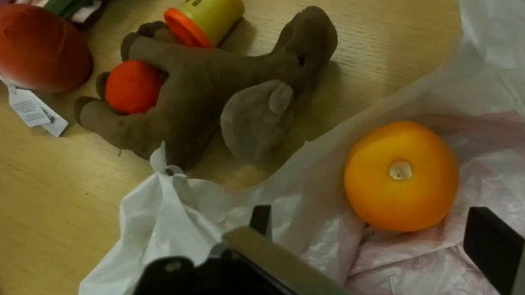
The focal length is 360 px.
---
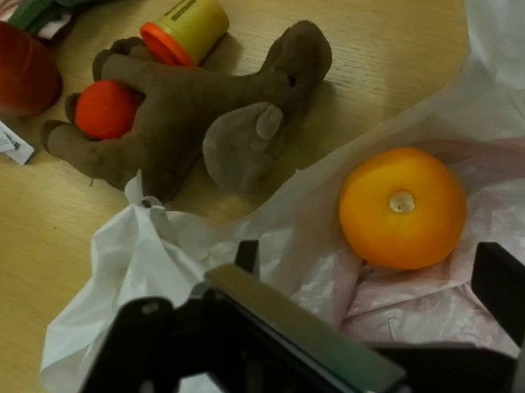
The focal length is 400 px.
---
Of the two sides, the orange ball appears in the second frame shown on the left.
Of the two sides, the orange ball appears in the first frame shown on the left.
